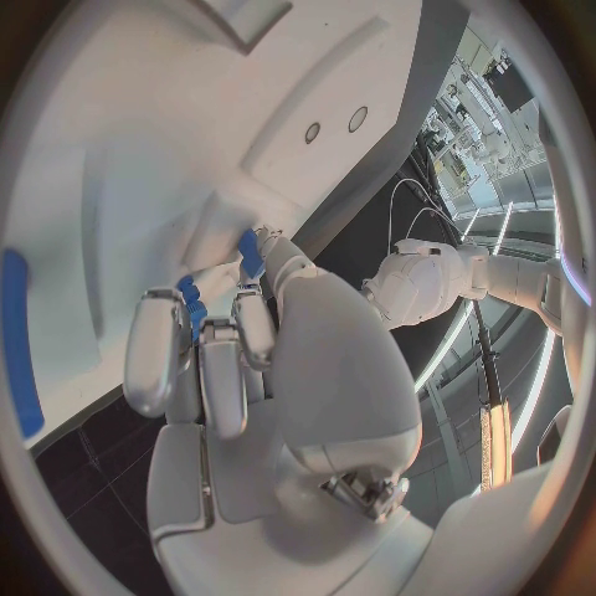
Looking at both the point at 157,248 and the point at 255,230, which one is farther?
the point at 255,230

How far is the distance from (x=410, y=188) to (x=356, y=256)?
0.323 m

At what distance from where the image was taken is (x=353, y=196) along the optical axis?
321 millimetres

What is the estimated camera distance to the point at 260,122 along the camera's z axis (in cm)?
6.6

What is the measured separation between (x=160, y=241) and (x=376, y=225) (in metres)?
0.736

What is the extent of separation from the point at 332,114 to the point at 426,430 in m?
3.353

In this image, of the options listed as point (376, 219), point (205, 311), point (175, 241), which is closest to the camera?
point (175, 241)

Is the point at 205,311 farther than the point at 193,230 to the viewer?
Yes

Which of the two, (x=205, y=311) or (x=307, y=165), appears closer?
(x=307, y=165)

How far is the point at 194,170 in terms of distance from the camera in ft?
0.203

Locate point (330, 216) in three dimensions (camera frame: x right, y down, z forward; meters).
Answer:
(0.079, -0.133, 0.322)

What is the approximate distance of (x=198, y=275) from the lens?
0.133m

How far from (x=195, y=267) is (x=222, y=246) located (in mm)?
24

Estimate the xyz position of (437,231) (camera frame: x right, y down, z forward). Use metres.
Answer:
(0.624, -0.229, 0.537)

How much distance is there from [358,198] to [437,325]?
1128mm

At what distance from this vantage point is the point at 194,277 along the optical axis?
0.131 metres

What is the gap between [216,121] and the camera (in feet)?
0.167

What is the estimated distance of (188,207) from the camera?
75mm

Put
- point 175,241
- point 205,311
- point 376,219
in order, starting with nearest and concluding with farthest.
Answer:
point 175,241, point 205,311, point 376,219

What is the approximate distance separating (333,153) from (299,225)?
0.108m

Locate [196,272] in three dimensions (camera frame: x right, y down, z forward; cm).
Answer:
(-8.1, -1.7, 12.9)

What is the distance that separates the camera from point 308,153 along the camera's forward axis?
102 mm

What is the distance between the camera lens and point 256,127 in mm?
67
